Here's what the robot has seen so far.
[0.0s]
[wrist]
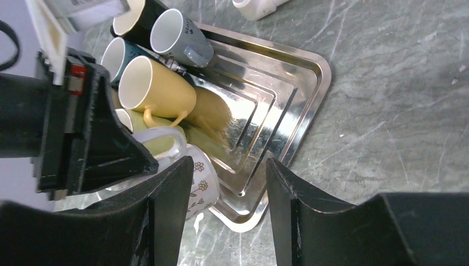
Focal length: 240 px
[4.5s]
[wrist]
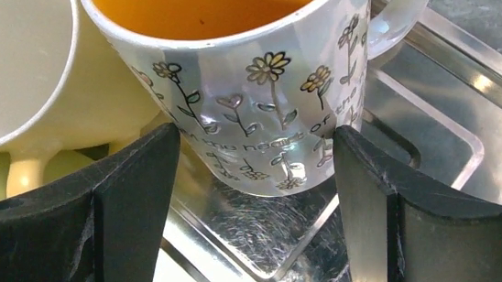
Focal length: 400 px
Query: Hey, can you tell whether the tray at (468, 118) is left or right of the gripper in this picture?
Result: right
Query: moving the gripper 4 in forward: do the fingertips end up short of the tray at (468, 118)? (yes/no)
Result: no
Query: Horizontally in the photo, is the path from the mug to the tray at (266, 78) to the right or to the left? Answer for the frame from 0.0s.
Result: right
